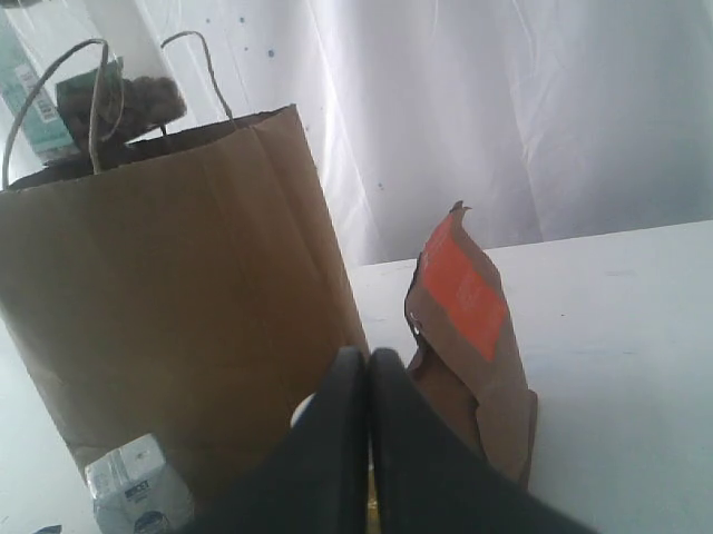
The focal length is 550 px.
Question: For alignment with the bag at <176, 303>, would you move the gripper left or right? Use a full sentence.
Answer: Relative to the end effector, the bag at <176, 303> falls on the left.

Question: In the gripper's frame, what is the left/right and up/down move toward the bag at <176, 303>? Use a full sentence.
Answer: It's 10.4 cm left and 7.7 cm down in the gripper's frame.

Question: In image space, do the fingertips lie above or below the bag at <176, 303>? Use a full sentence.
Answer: The fingertips appear below the bag at <176, 303> in the photo.

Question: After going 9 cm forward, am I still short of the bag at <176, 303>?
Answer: yep

